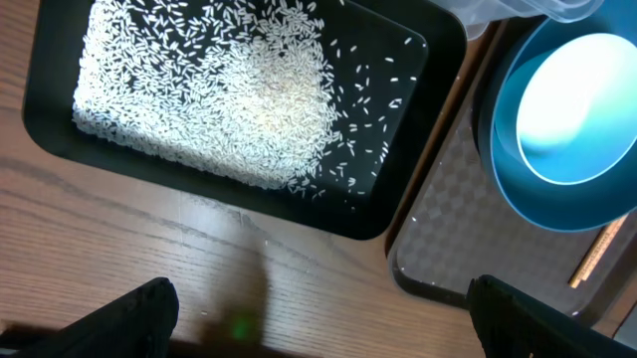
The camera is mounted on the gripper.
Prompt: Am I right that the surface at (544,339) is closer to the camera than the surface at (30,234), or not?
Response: yep

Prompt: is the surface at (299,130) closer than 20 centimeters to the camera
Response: nope

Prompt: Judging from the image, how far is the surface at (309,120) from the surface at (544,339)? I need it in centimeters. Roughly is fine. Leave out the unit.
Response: 23

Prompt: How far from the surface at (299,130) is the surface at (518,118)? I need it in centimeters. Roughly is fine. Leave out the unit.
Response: 17

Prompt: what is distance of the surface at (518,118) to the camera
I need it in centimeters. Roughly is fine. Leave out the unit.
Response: 25

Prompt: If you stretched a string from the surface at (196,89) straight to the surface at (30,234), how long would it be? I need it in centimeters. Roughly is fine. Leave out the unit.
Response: 19

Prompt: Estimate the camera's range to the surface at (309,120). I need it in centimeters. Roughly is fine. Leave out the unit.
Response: 27

